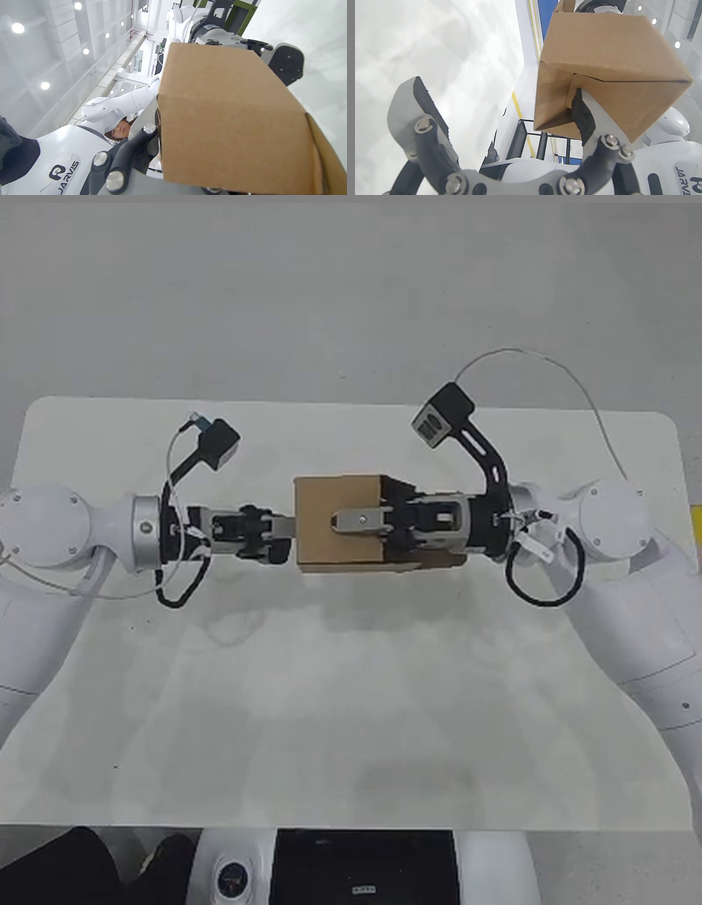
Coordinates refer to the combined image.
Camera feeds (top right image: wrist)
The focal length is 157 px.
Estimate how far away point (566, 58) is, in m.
0.09
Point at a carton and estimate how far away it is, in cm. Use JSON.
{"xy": [609, 52], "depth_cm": 9.3}
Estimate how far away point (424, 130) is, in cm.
7.0
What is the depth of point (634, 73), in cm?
8.3
